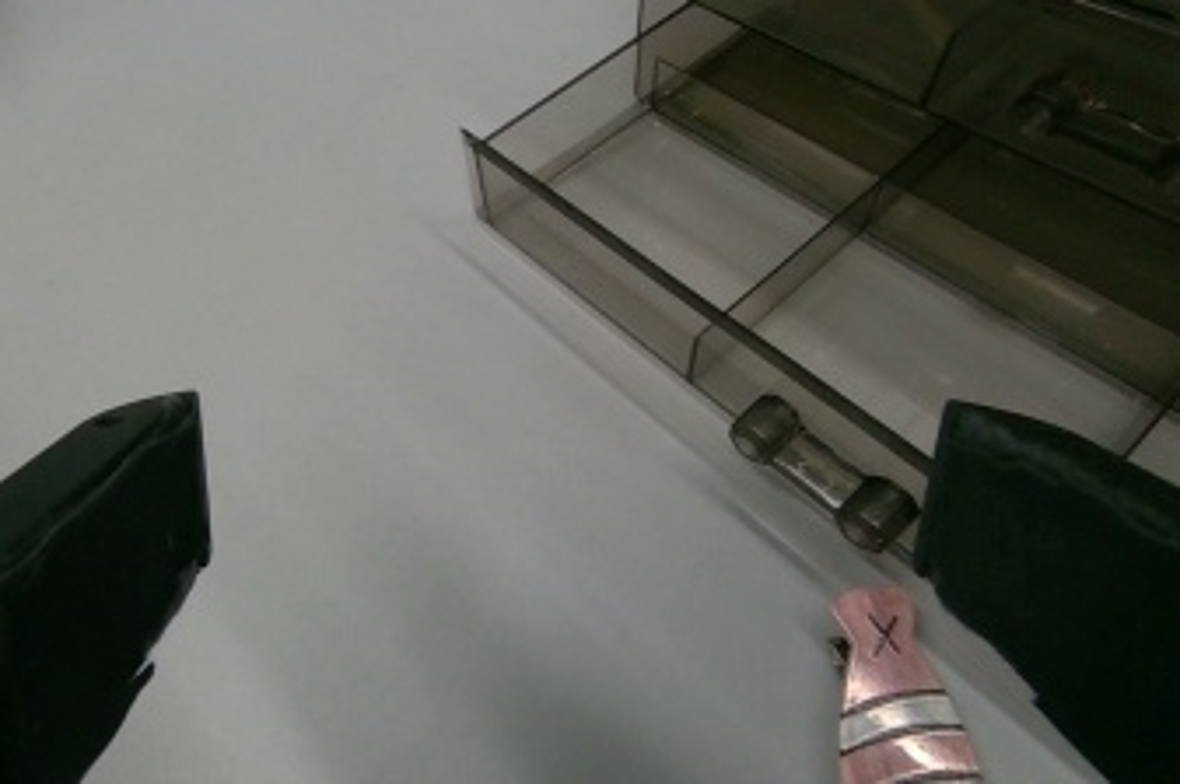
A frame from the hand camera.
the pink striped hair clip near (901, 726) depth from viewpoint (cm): 12.8
